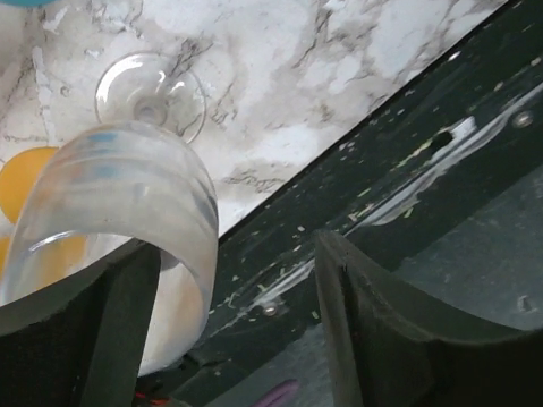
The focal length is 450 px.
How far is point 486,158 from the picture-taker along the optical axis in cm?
33.1

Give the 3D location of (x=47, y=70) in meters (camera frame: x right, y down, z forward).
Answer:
(-0.133, -0.078, 0.254)

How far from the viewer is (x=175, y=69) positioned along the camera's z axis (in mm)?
266

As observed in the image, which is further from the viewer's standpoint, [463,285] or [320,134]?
[463,285]

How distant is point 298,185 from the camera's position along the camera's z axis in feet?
1.058

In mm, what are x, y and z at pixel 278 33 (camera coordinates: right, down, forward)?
(4, -103, 264)

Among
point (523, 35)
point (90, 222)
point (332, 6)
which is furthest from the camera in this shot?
point (523, 35)

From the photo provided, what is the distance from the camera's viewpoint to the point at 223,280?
357 millimetres

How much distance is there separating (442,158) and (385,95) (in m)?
0.070

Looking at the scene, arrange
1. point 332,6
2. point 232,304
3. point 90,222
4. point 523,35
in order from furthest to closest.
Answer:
point 232,304
point 523,35
point 332,6
point 90,222

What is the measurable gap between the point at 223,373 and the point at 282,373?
56 millimetres

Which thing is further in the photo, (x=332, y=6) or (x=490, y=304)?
(x=490, y=304)

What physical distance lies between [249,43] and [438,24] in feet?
0.391

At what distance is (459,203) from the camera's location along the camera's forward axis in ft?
1.145

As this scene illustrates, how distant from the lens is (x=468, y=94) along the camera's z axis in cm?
30.5

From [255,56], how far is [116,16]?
0.084 m

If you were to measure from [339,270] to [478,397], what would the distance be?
0.059m

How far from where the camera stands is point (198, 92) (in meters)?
0.275

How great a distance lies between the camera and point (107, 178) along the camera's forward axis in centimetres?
13.7

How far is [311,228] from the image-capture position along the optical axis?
343mm

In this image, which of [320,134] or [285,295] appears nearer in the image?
[320,134]

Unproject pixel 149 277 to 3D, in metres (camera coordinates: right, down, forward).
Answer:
(-0.037, 0.022, 0.133)

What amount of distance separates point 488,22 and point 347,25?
0.094 metres
